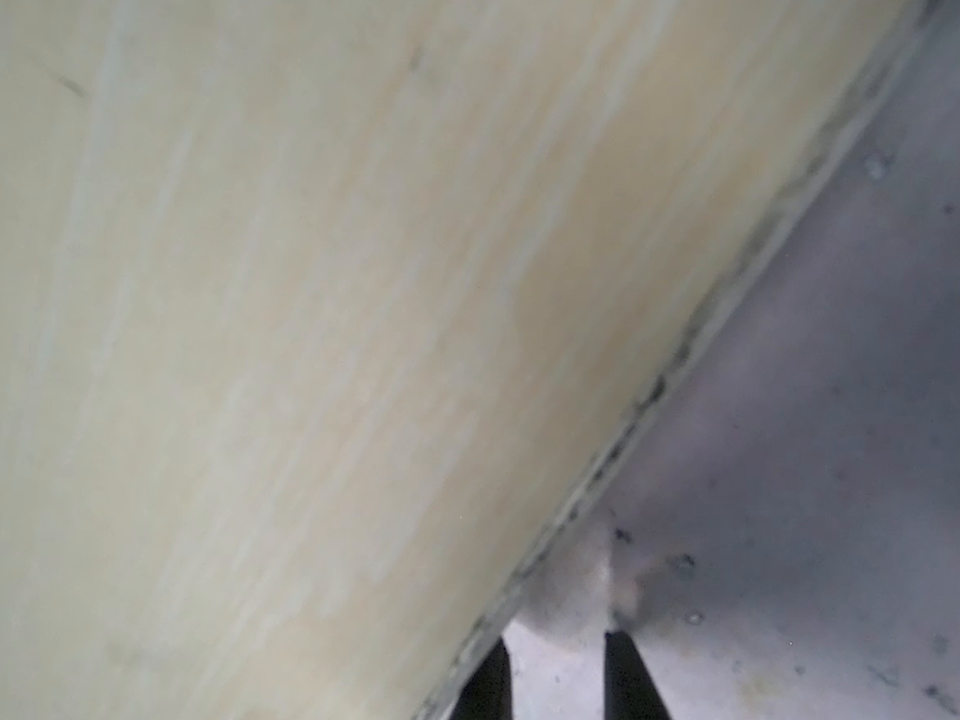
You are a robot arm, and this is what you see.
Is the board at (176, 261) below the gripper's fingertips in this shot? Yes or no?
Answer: no
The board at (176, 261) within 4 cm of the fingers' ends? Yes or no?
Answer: no
